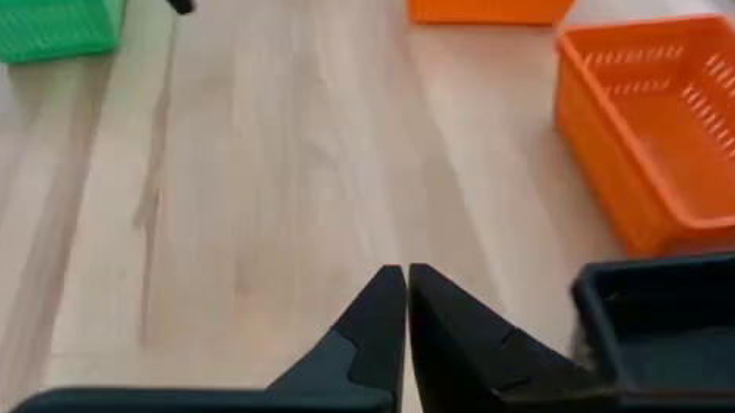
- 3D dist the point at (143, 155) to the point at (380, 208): 16.0 centimeters
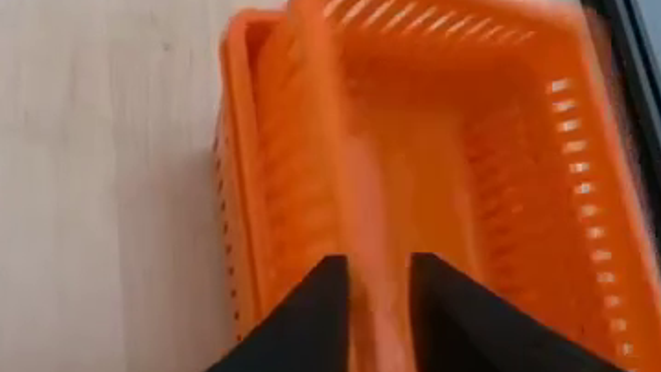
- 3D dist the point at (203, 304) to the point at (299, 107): 8.6 centimeters
